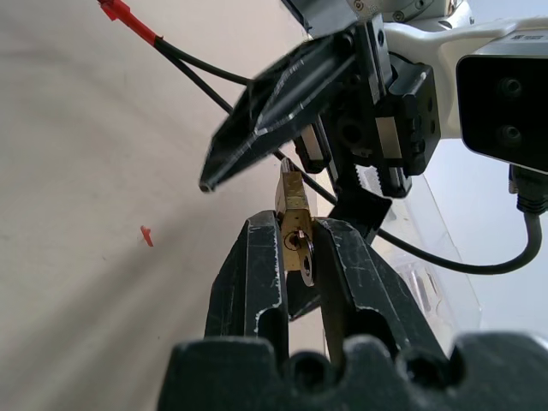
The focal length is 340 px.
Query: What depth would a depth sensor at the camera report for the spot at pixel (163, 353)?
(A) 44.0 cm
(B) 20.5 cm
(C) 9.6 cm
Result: B
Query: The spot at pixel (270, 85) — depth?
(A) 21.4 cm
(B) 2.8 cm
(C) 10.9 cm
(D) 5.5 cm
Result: C
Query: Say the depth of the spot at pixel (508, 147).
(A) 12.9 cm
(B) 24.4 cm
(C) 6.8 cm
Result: A
